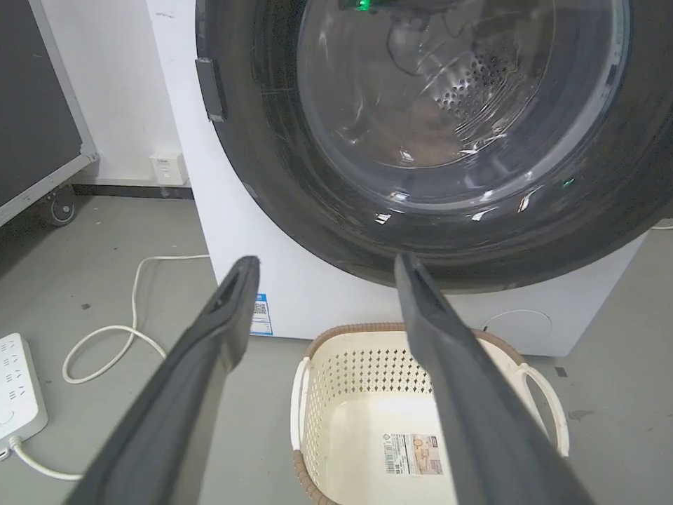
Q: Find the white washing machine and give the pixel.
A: (305, 301)
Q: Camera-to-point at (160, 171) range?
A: Somewhere near 41.5 inches.
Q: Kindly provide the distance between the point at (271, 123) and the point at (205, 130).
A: Around 3.5 inches, point to point.
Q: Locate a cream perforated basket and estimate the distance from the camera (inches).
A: (375, 414), 21.8 inches
